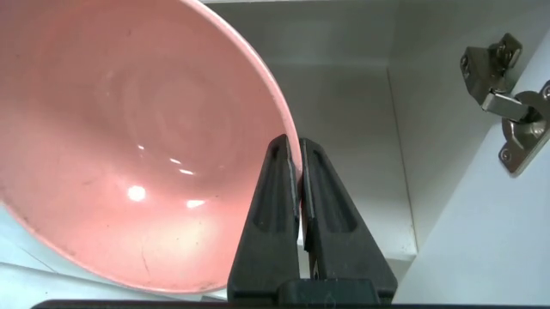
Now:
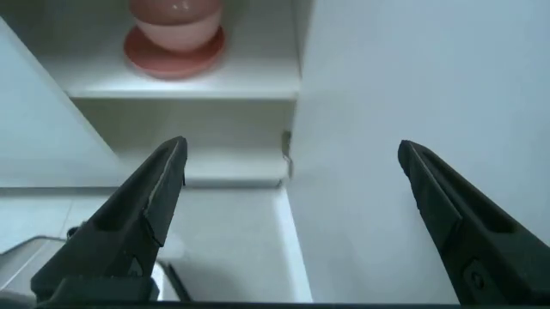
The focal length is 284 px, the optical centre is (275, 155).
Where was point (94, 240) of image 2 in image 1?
on the gripper
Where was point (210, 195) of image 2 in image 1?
out of view
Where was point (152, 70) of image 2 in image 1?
hidden
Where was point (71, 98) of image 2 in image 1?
hidden
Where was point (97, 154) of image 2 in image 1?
hidden
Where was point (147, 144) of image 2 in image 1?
hidden
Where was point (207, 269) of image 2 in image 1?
out of view
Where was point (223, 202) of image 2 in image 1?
out of view
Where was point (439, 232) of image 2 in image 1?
on the gripper
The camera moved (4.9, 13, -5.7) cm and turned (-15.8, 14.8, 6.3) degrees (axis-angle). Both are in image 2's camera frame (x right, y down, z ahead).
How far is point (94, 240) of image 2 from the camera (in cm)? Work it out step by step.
Same point in image 1: it moves with the camera, so can't triangulate
Estimated depth ≈ 7.1 cm
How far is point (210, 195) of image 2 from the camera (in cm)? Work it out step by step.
Same point in image 1: out of view, so can't triangulate
Estimated depth ≈ 81.1 cm
